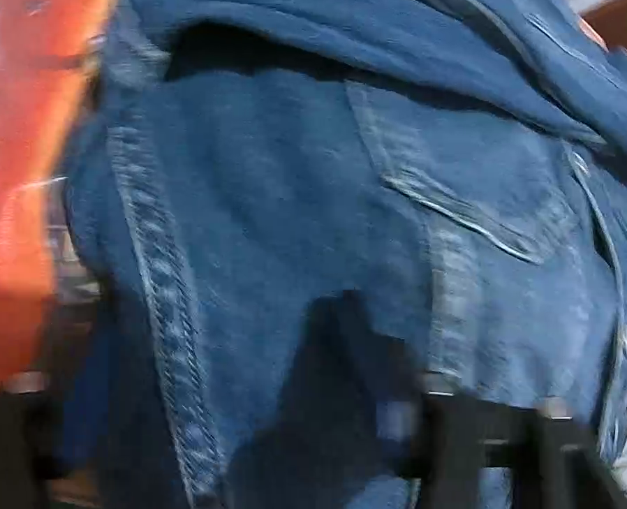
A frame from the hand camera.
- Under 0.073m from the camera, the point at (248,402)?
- no
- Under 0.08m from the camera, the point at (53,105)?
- no
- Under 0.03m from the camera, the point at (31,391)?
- no
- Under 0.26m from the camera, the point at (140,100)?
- yes
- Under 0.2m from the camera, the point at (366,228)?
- yes
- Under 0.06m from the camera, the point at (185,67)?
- no
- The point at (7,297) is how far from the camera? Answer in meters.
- 0.100m
